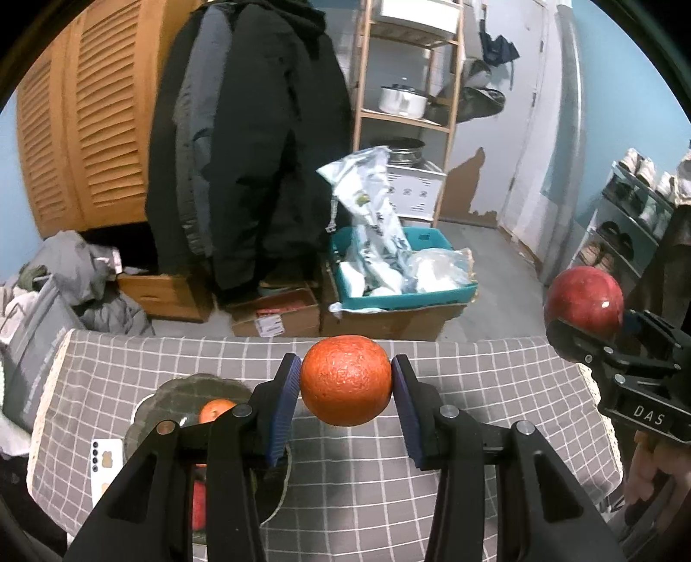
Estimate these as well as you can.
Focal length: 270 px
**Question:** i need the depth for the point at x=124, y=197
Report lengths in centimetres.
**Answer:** about 51.5 centimetres

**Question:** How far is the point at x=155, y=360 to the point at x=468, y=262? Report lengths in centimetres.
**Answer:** about 68.0 centimetres

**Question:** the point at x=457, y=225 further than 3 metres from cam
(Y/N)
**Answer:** N

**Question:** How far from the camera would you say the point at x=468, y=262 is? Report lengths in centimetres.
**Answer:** about 57.5 centimetres

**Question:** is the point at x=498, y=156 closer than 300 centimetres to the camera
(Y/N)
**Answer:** Y

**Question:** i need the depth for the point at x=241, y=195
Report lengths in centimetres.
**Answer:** about 46.4 centimetres

